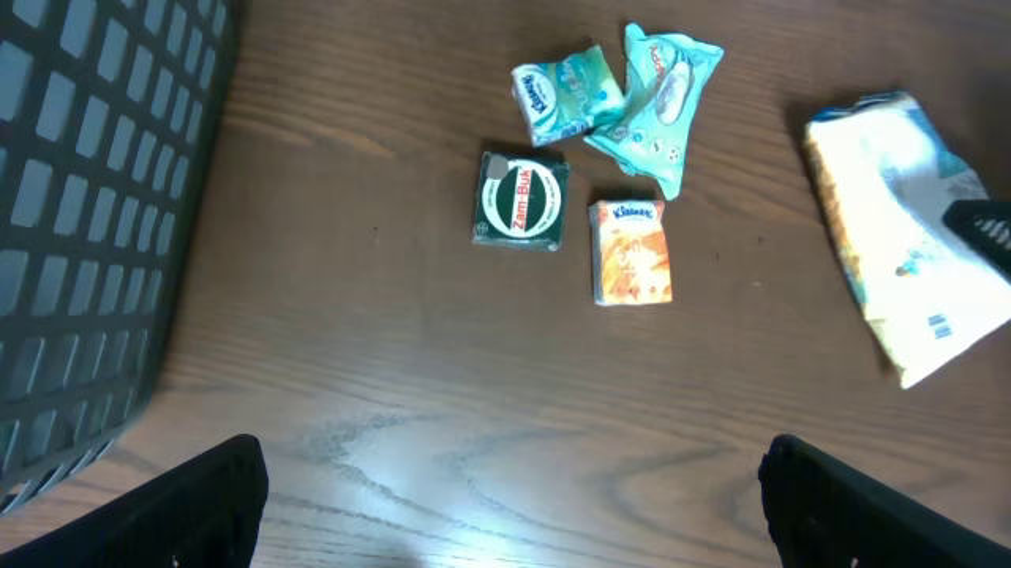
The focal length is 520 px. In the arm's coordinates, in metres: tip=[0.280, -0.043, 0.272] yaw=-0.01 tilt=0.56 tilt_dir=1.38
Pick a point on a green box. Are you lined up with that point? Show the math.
Green box: at (522, 183)
Spot straight below the gripper: (464, 367)
Offset right in the image ~ 0.038 m
Offset up in the image ~ 0.130 m
Image right, in the arm's axes = (cos(yaw), sin(yaw)) = (cos(-0.01), sin(-0.01)) = (1.000, -0.010)
Image up, in the arm's axes = (-sin(yaw), cos(yaw)) = (0.010, 1.000)
Move = offset right * image right + offset up * image up = 0.038 * (1.000, -0.010) + 0.130 * (0.010, 1.000) = (0.039, 0.130) m
New position = tip + move = (0.280, -0.043) + (0.039, 0.130) = (0.319, 0.087) m
Length of the move = sqrt(0.039**2 + 0.130**2) = 0.136 m
Lined up (within 0.02 m)? 0.136 >= 0.02, so no
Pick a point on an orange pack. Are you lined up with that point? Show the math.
Orange pack: at (629, 242)
Spot straight below the gripper: (464, 367)
Offset right in the image ~ 0.112 m
Offset up in the image ~ 0.089 m
Image right, in the arm's axes = (cos(yaw), sin(yaw)) = (cos(-0.01), sin(-0.01)) = (1.000, -0.010)
Image up, in the arm's axes = (-sin(yaw), cos(yaw)) = (0.010, 1.000)
Move = offset right * image right + offset up * image up = 0.112 * (1.000, -0.010) + 0.089 * (0.010, 1.000) = (0.113, 0.088) m
New position = tip + move = (0.280, -0.043) + (0.113, 0.088) = (0.393, 0.045) m
Length of the move = sqrt(0.113**2 + 0.088**2) = 0.143 m
Lined up (within 0.02 m)? 0.143 >= 0.02, so no
